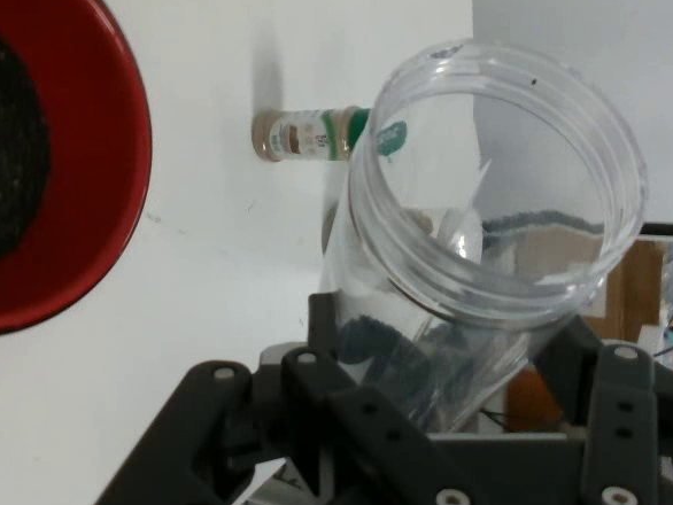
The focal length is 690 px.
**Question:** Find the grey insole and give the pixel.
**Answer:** not found

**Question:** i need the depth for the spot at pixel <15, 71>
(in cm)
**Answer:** about 30.2 centimetres

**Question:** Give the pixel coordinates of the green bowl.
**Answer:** green bowl not visible

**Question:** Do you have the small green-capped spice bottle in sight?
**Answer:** yep

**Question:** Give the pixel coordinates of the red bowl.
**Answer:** <120, 166>

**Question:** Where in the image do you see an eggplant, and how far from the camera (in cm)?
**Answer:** not in the image

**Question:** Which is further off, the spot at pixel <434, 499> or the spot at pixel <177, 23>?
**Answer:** the spot at pixel <177, 23>

